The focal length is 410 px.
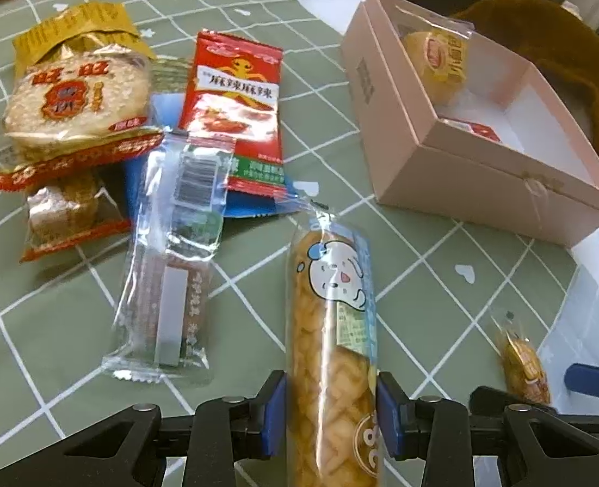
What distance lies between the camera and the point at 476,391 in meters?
0.188

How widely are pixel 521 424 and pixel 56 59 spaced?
295 mm

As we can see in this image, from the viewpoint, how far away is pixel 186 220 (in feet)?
0.586

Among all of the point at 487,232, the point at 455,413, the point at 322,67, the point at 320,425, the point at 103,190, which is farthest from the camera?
the point at 322,67

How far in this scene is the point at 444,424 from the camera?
0.270 feet

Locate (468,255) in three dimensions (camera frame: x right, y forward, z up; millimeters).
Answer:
(110, 250, -6)

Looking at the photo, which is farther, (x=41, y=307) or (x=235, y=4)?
(x=235, y=4)

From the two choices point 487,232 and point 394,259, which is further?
point 487,232

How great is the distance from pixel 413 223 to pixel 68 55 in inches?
9.74

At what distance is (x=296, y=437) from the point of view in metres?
0.128

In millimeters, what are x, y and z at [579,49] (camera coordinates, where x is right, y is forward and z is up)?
(521, 580, 389)

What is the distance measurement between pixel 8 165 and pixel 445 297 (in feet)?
0.787

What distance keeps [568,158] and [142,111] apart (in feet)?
1.134

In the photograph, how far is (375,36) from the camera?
0.278 metres

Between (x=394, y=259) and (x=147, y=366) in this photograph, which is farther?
(x=394, y=259)

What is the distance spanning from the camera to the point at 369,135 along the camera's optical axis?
26.4 centimetres

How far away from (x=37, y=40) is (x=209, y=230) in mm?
200

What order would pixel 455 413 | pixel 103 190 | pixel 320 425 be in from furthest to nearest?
pixel 103 190 > pixel 320 425 > pixel 455 413

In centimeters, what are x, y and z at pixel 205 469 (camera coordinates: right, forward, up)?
(-1.9, 6.7, -4.2)

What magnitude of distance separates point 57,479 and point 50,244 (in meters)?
0.130

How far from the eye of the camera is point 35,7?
10.80 inches

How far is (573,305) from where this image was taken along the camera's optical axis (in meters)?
0.264

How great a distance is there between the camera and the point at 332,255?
0.164 meters
